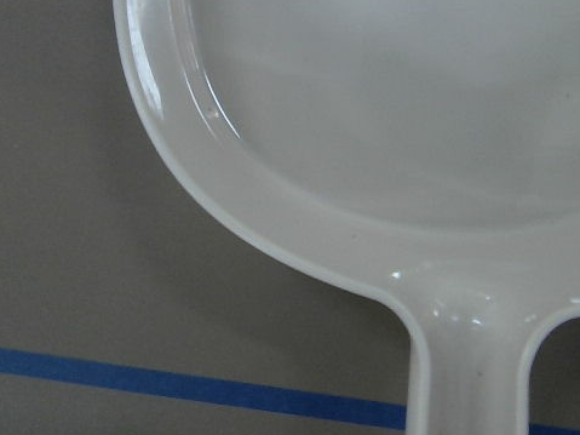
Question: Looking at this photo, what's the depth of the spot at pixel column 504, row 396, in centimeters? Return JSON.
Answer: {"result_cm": 15.3}

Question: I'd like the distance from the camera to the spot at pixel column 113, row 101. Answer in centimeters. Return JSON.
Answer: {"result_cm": 21.4}

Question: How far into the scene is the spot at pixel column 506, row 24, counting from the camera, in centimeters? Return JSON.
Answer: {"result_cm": 20.1}

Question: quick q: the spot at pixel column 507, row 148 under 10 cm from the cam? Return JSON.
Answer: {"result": false}

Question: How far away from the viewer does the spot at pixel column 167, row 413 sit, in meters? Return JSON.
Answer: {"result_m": 0.227}

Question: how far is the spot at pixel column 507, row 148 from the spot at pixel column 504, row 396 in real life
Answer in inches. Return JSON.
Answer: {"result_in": 3.7}

